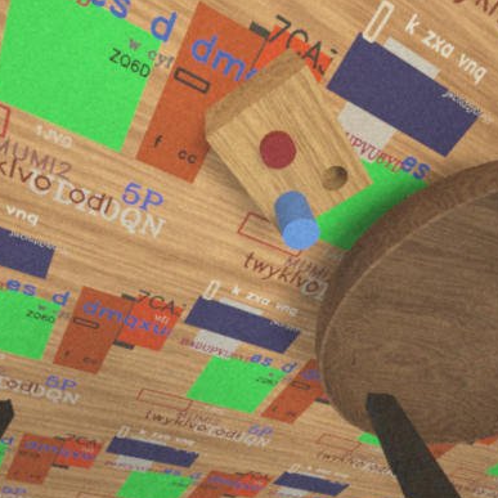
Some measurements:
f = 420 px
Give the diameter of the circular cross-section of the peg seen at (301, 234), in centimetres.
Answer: 1.8 cm.
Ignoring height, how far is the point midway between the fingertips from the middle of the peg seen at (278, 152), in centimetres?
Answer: 4.9 cm.
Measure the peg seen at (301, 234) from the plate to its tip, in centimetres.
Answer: 2.8 cm.
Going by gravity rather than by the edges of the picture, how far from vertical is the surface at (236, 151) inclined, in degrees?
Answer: 90°.
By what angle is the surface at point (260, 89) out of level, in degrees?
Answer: 90°.
